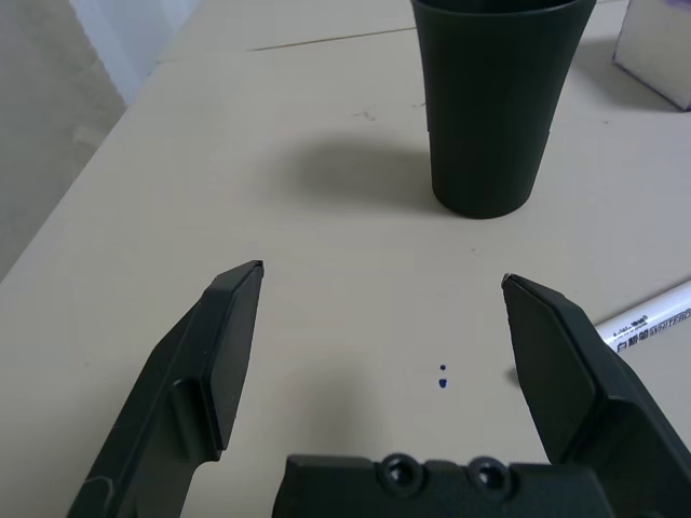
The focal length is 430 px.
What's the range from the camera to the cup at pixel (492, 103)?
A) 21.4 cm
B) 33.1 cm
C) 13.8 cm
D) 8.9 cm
A

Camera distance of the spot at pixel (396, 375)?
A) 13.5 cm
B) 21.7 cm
B

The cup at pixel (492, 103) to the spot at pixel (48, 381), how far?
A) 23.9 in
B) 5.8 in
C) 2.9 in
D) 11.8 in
D

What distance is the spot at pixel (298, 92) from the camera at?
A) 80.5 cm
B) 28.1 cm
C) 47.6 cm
C

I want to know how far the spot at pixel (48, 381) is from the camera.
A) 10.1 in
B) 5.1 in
A

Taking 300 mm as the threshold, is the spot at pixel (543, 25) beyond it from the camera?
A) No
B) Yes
A

